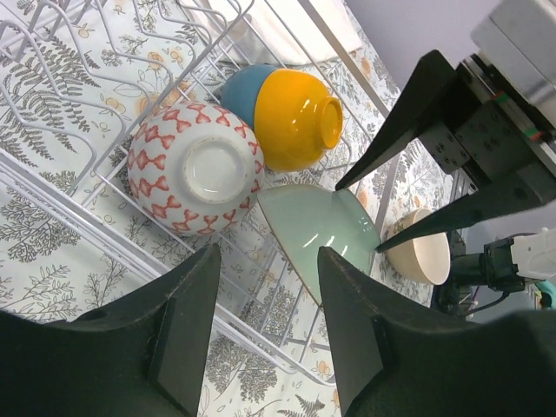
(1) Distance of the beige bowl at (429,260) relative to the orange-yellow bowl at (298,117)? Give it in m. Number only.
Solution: 0.364
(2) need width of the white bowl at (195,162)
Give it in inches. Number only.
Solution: 4.2
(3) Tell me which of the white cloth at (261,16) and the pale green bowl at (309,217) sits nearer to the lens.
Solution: pale green bowl
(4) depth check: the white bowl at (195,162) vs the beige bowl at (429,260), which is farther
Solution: beige bowl
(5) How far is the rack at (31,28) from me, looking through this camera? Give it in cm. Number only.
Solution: 27.2
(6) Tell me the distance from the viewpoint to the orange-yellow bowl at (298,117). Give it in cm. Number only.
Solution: 32.7
